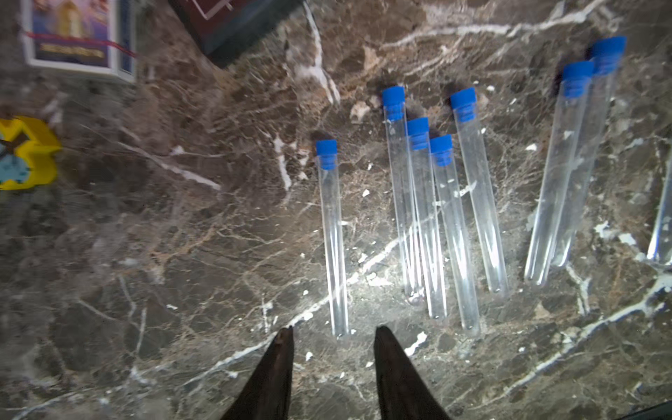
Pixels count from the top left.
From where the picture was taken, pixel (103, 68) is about 6.4 in away.
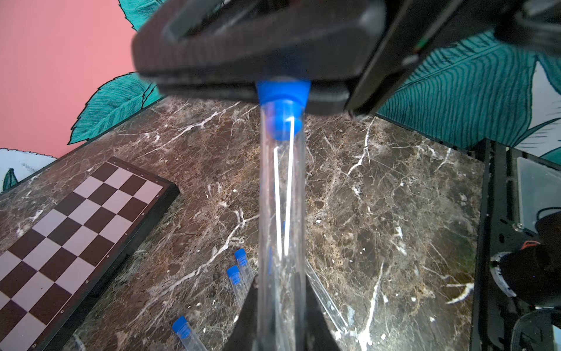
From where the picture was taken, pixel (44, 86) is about 13.7 in away.
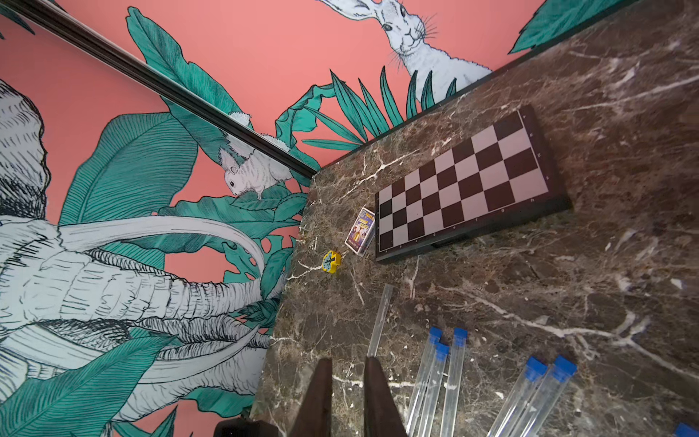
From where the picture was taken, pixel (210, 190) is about 27.8 in away.
